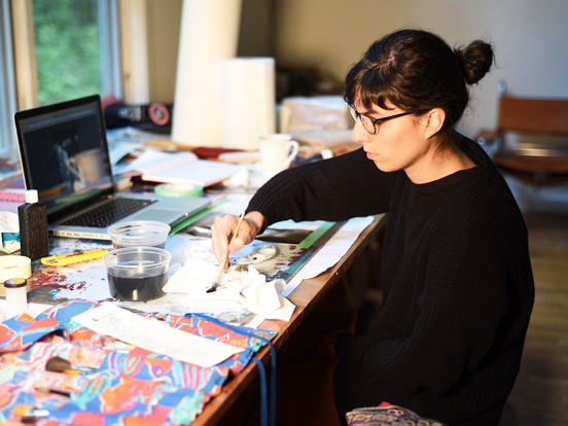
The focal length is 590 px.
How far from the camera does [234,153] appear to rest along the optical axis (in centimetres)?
202

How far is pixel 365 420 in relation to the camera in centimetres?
92

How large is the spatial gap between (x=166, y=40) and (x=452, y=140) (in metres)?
2.06

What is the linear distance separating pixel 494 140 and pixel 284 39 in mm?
1565

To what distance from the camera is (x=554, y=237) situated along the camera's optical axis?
3453 mm

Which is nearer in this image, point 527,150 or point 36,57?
point 36,57

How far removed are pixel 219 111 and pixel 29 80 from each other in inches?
28.0

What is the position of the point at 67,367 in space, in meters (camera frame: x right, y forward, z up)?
(-0.28, 0.77, -0.20)

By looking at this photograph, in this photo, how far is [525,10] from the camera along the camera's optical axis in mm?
3659

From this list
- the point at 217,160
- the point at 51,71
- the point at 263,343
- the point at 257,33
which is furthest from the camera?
the point at 257,33

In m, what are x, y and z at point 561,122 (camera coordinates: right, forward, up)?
(1.68, 3.58, 0.54)

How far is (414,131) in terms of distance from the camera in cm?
108

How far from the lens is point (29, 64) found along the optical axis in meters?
2.19

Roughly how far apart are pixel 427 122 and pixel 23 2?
66.5 inches

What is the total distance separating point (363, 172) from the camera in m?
1.40

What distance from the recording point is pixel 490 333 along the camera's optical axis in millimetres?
979

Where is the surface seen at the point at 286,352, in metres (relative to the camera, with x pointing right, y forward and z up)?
(0.01, 1.37, -0.32)

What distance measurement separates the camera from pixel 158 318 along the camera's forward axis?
3.00ft

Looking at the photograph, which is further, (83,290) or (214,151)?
(214,151)

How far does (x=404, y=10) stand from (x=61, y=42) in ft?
7.58

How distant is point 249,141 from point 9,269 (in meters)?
1.30

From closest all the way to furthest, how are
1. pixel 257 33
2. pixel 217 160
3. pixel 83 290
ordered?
pixel 83 290, pixel 217 160, pixel 257 33

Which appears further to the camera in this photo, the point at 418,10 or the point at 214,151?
the point at 418,10
